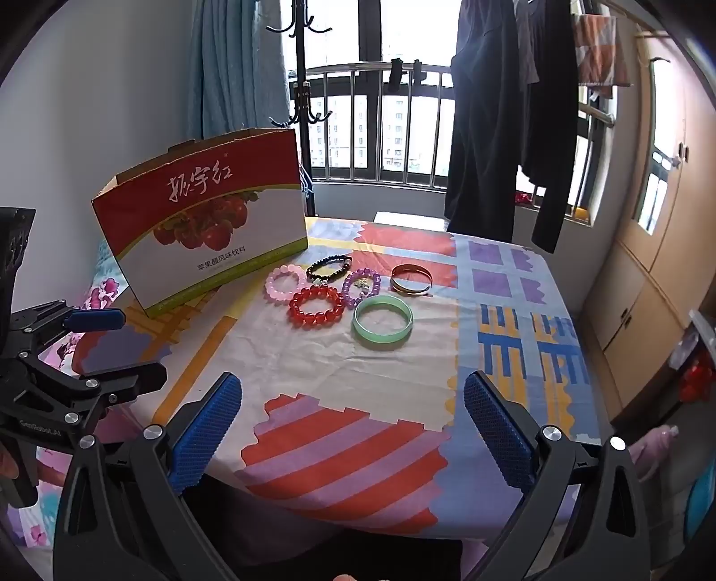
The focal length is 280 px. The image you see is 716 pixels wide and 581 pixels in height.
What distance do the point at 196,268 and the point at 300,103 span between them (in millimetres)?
718

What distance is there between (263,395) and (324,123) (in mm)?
1253

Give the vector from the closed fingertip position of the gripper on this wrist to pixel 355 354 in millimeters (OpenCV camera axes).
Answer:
(4, 24, 178)

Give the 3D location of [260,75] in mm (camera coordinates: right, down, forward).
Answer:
(-376, -926, 805)

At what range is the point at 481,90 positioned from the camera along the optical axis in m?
0.541

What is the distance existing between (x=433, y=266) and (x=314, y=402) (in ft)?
0.937

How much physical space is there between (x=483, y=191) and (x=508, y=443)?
786 mm

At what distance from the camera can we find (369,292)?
15.25 inches

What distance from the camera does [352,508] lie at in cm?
18.2

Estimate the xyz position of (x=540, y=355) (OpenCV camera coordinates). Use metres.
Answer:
(0.240, 0.070, 0.286)

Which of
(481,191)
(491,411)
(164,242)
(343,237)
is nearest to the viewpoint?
(491,411)

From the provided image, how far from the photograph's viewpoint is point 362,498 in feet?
0.617

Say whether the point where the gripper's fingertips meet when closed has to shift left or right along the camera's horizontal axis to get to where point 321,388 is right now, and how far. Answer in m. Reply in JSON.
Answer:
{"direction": "left", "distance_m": 0.033}

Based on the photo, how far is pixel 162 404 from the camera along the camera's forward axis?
0.248m

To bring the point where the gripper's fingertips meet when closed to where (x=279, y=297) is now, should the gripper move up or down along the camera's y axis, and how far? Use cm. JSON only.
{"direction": "up", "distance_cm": 4.0}

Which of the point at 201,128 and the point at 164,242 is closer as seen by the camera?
the point at 164,242

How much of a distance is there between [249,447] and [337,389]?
10.9cm

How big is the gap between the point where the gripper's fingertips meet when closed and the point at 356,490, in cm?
14.1

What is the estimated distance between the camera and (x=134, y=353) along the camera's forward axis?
303 mm

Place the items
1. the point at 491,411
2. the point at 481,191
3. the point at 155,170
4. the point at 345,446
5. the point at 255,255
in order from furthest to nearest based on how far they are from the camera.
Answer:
the point at 481,191 → the point at 255,255 → the point at 155,170 → the point at 345,446 → the point at 491,411

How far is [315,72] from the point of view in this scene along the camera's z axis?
3.046 feet

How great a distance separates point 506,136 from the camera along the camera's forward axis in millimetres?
528

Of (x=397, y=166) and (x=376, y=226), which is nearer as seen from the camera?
(x=376, y=226)

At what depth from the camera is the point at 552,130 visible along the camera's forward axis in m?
0.482

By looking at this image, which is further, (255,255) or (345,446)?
(255,255)

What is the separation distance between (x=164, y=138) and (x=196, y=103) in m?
0.236

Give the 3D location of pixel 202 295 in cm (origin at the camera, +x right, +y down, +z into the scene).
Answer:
(-23.9, -0.7, 39.5)
